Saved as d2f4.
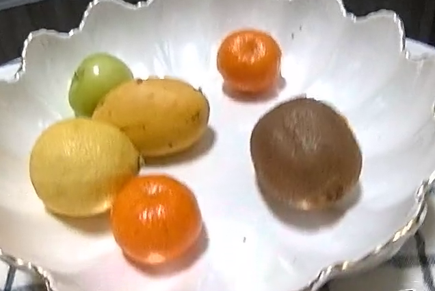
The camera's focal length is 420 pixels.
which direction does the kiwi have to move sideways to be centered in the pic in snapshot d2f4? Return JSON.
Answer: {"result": "left"}
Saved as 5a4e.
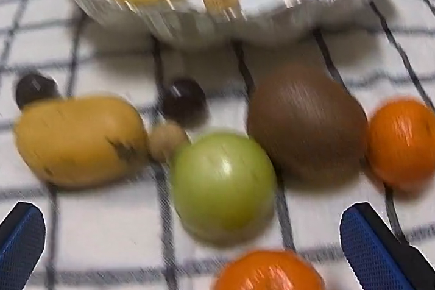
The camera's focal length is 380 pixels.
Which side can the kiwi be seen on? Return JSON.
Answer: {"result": "right"}
